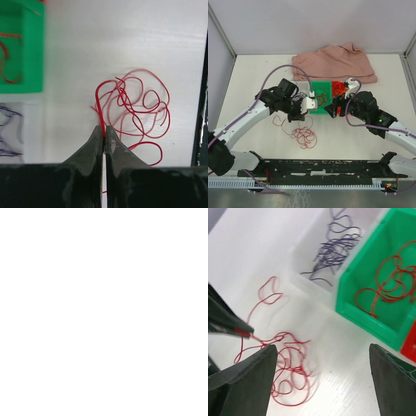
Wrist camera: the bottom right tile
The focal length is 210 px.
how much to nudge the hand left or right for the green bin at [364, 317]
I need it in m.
0.062 to the right
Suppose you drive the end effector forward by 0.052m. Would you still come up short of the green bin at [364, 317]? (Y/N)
Y
